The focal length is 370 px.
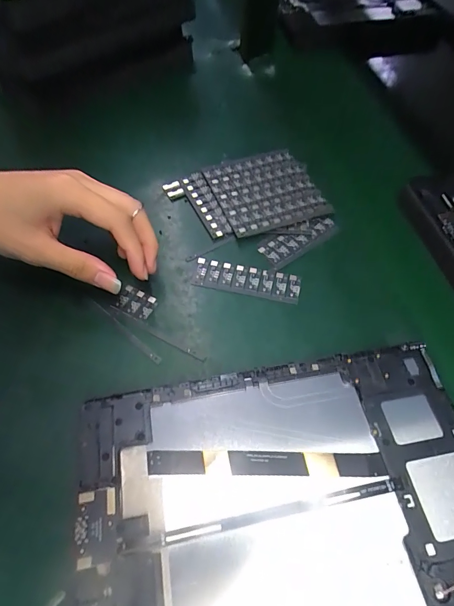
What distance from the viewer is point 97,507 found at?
21.6cm

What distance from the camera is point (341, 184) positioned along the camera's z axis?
3.425ft

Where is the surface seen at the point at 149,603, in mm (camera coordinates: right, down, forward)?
(-40, 155, 193)

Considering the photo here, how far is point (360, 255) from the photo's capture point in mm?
355

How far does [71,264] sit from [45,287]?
66 mm

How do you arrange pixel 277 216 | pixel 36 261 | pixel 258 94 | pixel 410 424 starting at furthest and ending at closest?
pixel 258 94, pixel 277 216, pixel 36 261, pixel 410 424

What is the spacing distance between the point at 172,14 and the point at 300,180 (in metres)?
0.391

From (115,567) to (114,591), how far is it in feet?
0.034

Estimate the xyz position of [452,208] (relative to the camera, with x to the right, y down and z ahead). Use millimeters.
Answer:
(222, -93, 369)

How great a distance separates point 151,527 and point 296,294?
21.1 cm

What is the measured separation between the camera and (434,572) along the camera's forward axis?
7.89 inches

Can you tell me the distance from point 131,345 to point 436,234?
0.968ft

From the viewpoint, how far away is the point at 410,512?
21.9 centimetres

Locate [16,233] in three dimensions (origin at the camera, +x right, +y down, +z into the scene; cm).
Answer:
(-15.3, -5.1, 27.3)

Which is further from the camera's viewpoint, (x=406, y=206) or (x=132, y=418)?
(x=406, y=206)

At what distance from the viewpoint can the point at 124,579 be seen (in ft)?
0.650

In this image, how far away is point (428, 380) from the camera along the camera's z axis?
0.857 ft

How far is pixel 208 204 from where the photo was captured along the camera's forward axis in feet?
1.292

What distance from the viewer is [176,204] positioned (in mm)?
403

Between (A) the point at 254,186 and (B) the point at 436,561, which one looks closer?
(B) the point at 436,561

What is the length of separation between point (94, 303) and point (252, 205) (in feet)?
0.602

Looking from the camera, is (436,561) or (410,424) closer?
(436,561)

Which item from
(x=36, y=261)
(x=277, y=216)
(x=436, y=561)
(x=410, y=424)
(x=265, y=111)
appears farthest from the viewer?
(x=265, y=111)
